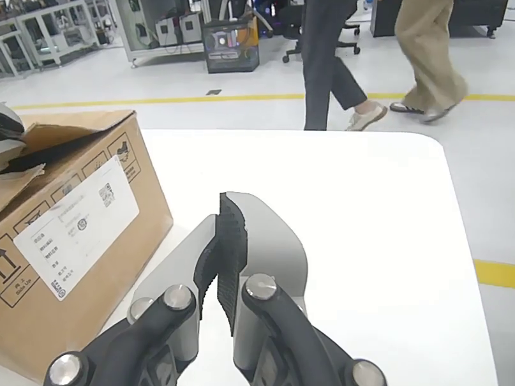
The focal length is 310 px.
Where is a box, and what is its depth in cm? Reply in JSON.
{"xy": [20, 264], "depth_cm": 23.1}
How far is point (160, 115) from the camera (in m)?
2.300
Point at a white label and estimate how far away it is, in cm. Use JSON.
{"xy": [71, 236], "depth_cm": 27.2}
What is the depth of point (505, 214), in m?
1.143
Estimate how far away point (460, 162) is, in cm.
140.9
